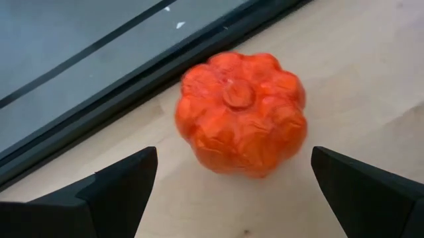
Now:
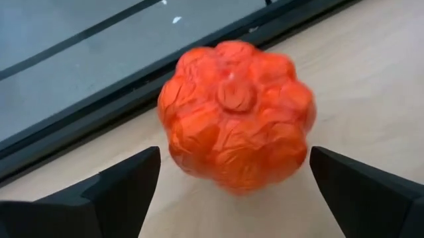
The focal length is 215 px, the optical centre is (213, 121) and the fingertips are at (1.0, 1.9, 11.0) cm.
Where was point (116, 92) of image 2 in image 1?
[113, 91]
